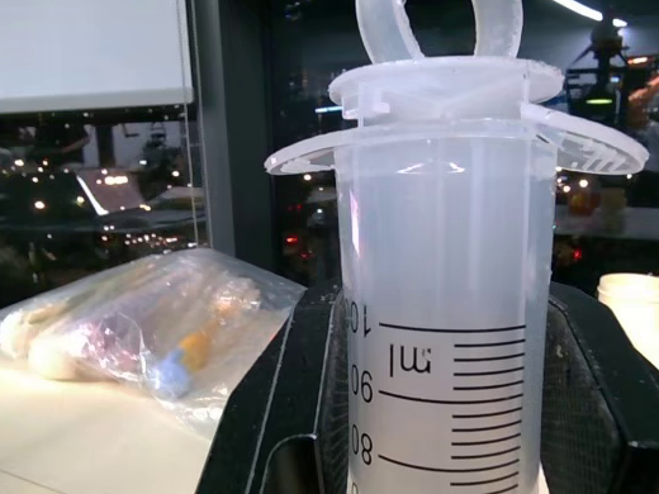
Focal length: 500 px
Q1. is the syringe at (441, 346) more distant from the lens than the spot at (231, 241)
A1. no

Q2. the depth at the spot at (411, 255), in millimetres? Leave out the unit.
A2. 71

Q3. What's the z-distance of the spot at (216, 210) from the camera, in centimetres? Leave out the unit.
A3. 82.9

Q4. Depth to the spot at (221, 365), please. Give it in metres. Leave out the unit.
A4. 0.437

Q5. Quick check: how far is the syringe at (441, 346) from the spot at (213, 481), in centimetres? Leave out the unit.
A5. 3.5

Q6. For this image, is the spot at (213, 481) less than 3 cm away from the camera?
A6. no

